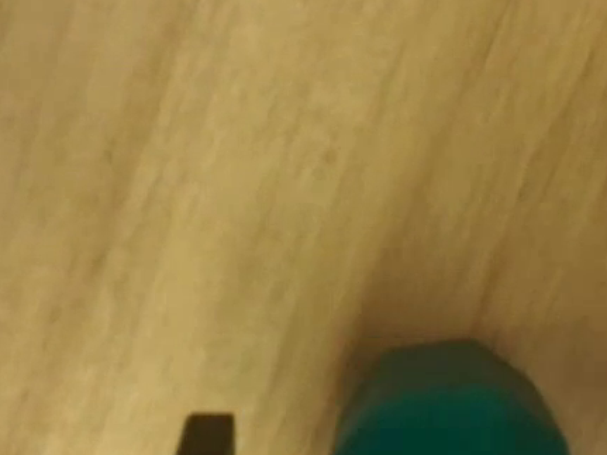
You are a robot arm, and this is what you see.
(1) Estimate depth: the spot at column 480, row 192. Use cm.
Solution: approx. 18.4cm
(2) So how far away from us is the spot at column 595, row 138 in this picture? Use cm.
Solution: approx. 18.1cm
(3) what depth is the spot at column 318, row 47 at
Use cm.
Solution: approx. 18.4cm
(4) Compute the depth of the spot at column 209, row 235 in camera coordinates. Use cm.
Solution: approx. 18.9cm
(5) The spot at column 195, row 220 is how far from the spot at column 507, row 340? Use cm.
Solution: approx. 6.1cm
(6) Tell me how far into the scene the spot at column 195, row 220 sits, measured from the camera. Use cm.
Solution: approx. 18.9cm
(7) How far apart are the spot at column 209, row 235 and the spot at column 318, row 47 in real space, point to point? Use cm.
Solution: approx. 3.9cm
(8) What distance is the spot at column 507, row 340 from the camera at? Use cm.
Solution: approx. 18.5cm
